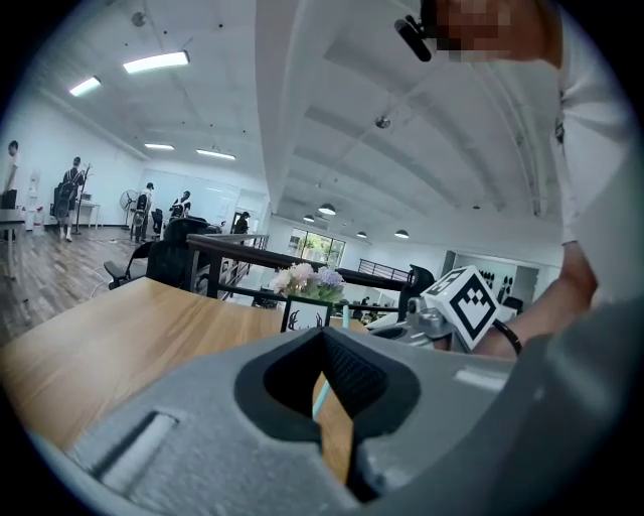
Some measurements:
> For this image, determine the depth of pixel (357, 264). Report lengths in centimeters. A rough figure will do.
Approx. 726 cm
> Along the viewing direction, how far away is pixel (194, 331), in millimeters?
Approx. 381 mm
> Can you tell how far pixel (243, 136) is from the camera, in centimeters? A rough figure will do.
Approx. 344 cm
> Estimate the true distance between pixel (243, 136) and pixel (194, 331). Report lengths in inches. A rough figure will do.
Approx. 202 in
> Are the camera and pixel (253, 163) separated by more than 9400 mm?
No
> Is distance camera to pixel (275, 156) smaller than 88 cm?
No
